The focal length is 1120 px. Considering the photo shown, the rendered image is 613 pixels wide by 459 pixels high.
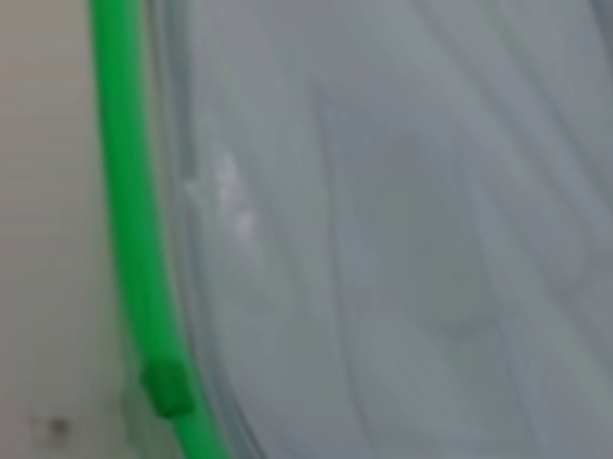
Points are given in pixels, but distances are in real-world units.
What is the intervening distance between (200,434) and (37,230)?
52 millimetres

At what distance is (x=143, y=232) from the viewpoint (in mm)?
236

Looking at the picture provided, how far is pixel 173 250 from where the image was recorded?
23.9 centimetres

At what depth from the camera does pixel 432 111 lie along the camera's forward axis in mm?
337

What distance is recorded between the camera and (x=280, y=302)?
0.839 feet

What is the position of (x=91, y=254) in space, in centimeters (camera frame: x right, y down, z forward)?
(-4.3, 0.5, 22.3)

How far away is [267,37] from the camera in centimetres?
29.5

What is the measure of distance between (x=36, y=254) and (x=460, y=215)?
14.6cm

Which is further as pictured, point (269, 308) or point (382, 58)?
point (382, 58)

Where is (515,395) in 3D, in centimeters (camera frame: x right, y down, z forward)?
(5.6, 4.5, 30.6)

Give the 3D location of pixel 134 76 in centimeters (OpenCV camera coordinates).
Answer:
(-3.9, -3.5, 25.5)

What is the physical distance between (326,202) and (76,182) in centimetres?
7.6

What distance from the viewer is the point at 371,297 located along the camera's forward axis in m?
0.280

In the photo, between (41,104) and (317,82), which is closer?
(41,104)

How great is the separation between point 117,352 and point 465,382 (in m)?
0.110

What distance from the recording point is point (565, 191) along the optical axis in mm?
374

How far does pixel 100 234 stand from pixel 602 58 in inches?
10.41

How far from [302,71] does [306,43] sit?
1.0cm

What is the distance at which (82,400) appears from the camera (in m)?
0.206

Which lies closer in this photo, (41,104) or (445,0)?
(41,104)

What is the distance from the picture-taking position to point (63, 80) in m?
0.239
